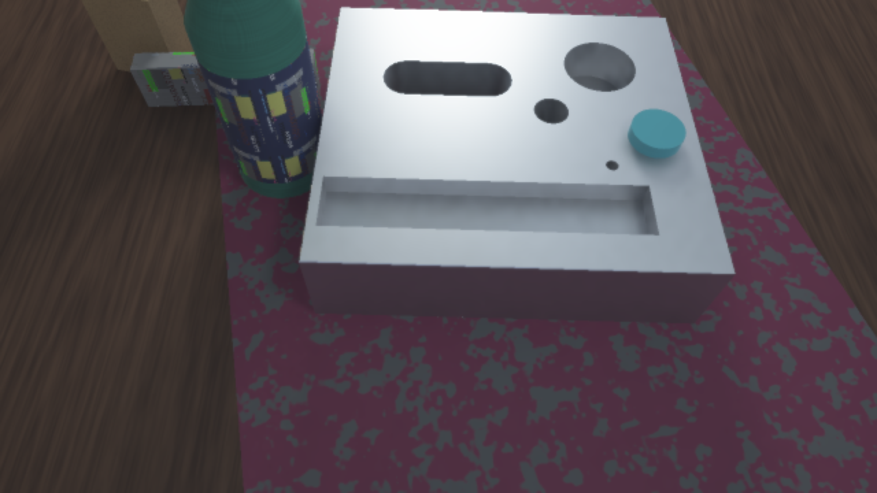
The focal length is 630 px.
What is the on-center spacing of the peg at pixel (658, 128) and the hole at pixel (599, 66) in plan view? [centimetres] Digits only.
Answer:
6
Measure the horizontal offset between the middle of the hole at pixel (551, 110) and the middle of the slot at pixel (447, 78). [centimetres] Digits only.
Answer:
7
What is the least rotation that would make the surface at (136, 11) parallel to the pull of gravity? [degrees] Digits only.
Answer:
0
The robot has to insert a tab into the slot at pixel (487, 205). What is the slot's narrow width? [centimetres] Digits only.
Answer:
3
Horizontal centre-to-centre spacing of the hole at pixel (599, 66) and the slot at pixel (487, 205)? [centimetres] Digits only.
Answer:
13
